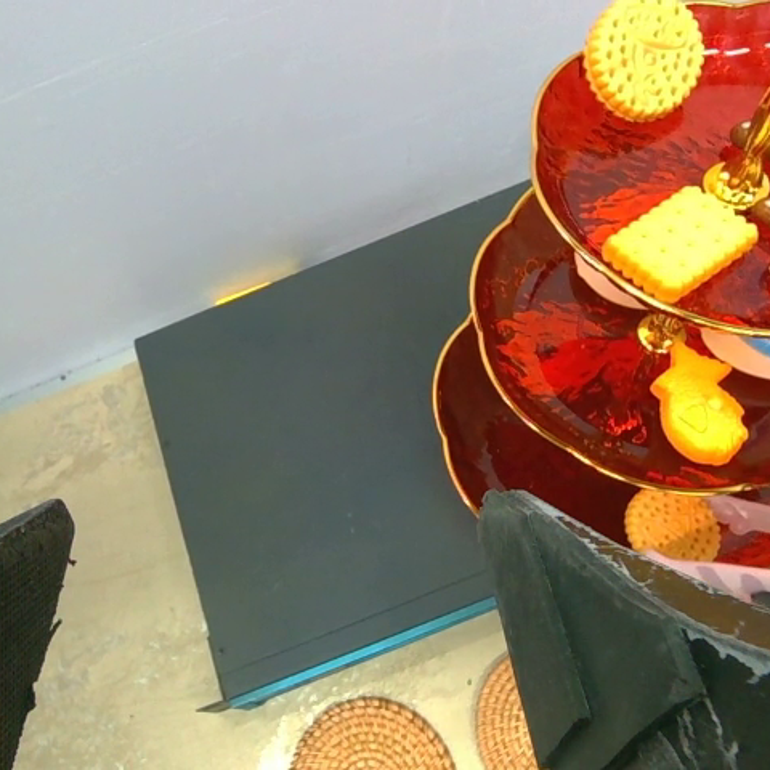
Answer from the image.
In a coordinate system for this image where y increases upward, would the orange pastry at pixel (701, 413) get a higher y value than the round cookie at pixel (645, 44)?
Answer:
No.
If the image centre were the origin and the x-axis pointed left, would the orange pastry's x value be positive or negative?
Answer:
Negative.
